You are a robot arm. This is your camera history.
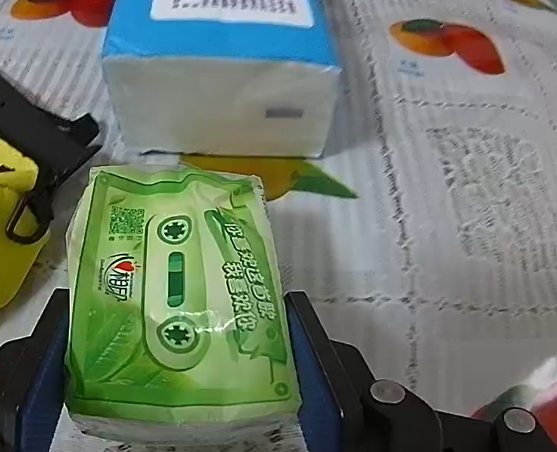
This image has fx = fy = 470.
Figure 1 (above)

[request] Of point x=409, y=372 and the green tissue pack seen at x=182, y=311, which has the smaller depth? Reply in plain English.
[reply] When point x=409, y=372 and the green tissue pack seen at x=182, y=311 are compared by distance to the camera, the closer is the green tissue pack seen at x=182, y=311.
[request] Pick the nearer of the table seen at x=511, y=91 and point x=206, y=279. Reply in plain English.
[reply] In this photo, of the table seen at x=511, y=91 and point x=206, y=279, the one closer to the camera is point x=206, y=279.
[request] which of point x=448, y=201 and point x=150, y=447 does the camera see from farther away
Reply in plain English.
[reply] Depth comparison of point x=448, y=201 and point x=150, y=447: the farther is point x=448, y=201.
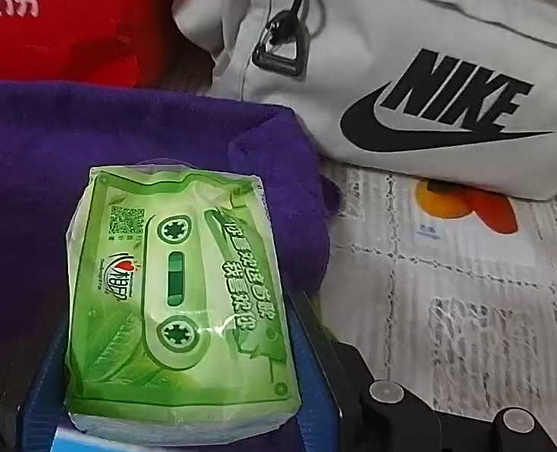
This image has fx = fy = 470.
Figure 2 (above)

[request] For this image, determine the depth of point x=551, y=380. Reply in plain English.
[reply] The distance between the lens and point x=551, y=380 is 236 millimetres.
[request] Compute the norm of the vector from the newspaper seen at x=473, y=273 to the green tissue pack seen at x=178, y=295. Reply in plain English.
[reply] Going straight from the newspaper seen at x=473, y=273 to the green tissue pack seen at x=178, y=295 covers 225 millimetres.
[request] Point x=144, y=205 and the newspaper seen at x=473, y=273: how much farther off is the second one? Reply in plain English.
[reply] In this image, the newspaper seen at x=473, y=273 is behind point x=144, y=205 by roughly 153 millimetres.
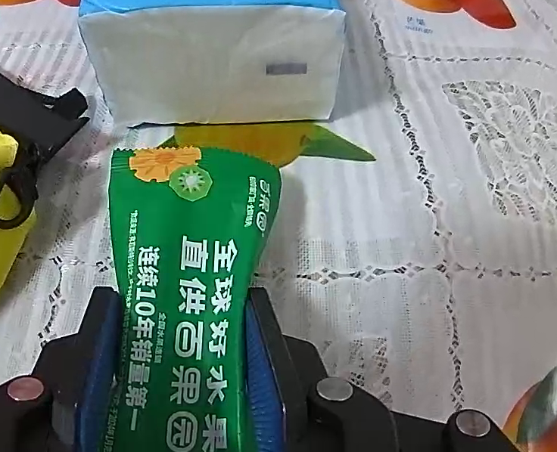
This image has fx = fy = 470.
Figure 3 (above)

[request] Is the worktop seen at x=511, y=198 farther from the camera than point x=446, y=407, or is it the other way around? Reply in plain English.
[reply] Of the worktop seen at x=511, y=198 and point x=446, y=407, the more distant from the viewpoint is the worktop seen at x=511, y=198.
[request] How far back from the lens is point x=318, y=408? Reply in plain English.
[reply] Along the camera's viewing axis, point x=318, y=408 is 81 millimetres out.
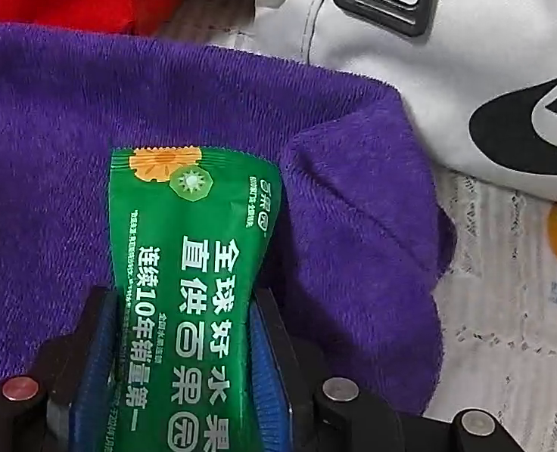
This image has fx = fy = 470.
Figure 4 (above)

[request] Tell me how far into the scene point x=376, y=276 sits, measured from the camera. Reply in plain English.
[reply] From where the picture was taken, point x=376, y=276 is about 128 millimetres away.
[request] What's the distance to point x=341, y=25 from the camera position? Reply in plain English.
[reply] The z-distance from the camera to point x=341, y=25 is 145 millimetres.
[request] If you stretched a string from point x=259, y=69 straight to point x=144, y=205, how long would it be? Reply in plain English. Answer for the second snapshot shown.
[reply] The segment joining point x=259, y=69 and point x=144, y=205 has a length of 176 millimetres.
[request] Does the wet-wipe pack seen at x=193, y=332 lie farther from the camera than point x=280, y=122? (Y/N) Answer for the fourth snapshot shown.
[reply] N.
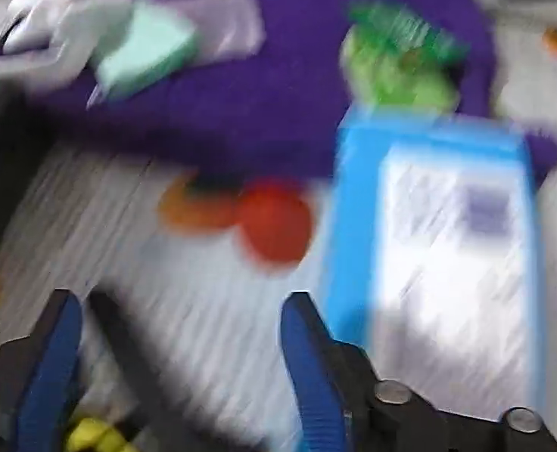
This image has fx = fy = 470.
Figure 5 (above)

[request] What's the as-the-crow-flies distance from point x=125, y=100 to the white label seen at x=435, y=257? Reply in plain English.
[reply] As the crow flies, point x=125, y=100 to the white label seen at x=435, y=257 is 216 millimetres.
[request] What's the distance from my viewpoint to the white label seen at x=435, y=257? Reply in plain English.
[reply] As far as I can tell, the white label seen at x=435, y=257 is 167 millimetres from the camera.
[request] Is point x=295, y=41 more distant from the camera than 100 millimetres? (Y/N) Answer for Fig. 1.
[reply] Y.
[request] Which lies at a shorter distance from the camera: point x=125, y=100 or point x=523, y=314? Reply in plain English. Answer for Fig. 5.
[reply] Checking point x=125, y=100 against point x=523, y=314, the one with less depth is point x=523, y=314.
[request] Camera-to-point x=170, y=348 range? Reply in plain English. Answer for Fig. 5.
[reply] The image puts point x=170, y=348 at a depth of 208 millimetres.
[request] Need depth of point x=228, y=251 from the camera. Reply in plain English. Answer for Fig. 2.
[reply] Point x=228, y=251 sits 117 millimetres from the camera.
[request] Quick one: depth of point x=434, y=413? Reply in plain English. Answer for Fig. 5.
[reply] The distance between the lens and point x=434, y=413 is 77 millimetres.
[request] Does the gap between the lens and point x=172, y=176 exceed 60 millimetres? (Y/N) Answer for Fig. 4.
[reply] Y.
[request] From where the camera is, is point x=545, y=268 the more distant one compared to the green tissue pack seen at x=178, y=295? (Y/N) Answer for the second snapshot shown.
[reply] Y.
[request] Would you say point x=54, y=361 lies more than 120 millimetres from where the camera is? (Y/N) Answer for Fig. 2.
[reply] N.
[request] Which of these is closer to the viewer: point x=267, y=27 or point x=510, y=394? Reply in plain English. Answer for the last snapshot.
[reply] Point x=267, y=27 and point x=510, y=394 differ in depth, and the closer of them is point x=510, y=394.
